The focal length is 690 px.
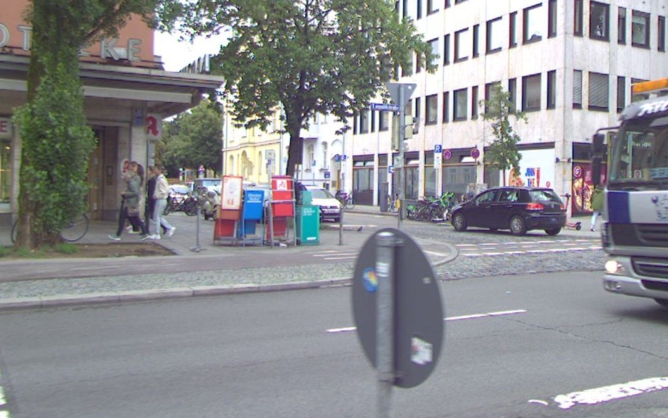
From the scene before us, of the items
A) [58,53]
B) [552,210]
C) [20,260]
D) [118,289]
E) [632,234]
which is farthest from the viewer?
[552,210]

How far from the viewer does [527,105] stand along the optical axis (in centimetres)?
3386

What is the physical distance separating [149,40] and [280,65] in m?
4.05

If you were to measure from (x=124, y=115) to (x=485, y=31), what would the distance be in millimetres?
23713

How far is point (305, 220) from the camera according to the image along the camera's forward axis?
54.8 ft

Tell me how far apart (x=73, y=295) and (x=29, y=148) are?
548 centimetres

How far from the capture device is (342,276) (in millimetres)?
11160

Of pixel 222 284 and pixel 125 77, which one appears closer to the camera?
pixel 222 284

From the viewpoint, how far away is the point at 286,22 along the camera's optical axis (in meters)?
24.1

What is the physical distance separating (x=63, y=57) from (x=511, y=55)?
26.3m

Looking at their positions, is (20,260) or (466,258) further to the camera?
(466,258)

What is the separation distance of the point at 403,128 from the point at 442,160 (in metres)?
24.6

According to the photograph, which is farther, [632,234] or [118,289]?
[118,289]

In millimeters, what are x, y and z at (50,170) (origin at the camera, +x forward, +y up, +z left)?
(13528, 722, 5474)

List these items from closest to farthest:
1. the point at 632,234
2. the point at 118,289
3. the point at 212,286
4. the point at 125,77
the point at 632,234
the point at 118,289
the point at 212,286
the point at 125,77

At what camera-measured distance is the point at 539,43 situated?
33.0 m

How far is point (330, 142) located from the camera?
5615cm

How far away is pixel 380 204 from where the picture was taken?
41.1m

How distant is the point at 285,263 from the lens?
12.4 metres

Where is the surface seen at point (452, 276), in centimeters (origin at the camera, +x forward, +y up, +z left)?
(1155, -107, -198)

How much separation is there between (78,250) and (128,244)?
126 cm

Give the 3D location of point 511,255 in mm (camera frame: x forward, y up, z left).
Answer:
(14648, -939, -3771)

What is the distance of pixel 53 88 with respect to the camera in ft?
43.8
